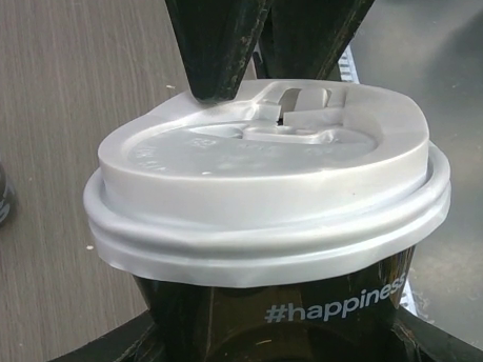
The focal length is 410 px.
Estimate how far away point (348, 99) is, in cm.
11.8
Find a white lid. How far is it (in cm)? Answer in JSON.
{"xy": [207, 196], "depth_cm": 7.0}
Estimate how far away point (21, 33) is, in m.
0.397
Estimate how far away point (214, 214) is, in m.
0.070
